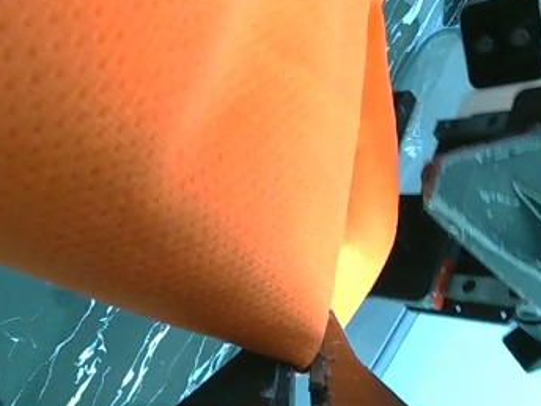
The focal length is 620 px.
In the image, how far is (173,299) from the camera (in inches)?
3.99

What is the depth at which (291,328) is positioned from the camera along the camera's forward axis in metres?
0.112

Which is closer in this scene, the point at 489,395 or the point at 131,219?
the point at 131,219

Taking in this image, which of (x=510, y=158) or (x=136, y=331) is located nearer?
(x=510, y=158)

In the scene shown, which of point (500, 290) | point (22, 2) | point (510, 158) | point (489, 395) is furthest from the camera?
point (489, 395)

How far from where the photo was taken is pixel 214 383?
0.314 feet

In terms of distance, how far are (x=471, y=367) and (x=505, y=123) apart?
0.465 m

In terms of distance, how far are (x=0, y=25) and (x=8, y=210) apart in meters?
0.023

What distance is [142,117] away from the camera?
0.286 ft

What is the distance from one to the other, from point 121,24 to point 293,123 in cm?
4.5

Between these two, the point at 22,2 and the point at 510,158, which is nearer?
the point at 22,2

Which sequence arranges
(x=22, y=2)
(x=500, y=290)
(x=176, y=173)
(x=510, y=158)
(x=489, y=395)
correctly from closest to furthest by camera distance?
1. (x=22, y=2)
2. (x=176, y=173)
3. (x=510, y=158)
4. (x=500, y=290)
5. (x=489, y=395)

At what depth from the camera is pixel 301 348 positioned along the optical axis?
0.113 metres

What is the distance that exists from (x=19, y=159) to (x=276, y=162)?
0.049 meters

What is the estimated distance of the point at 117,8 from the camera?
0.083m

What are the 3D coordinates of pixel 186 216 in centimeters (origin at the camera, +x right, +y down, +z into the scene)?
(-1.3, 0.2, 9.6)

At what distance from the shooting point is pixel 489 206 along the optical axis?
0.564 feet

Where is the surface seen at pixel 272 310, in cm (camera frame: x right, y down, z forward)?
(0.1, 1.9, 10.9)

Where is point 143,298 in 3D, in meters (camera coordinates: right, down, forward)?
(-0.021, 0.016, 0.101)

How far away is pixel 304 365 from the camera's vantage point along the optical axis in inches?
4.55

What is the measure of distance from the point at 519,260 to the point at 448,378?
525 mm

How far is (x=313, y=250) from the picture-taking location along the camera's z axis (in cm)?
12.1

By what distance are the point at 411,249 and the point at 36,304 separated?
0.154 m
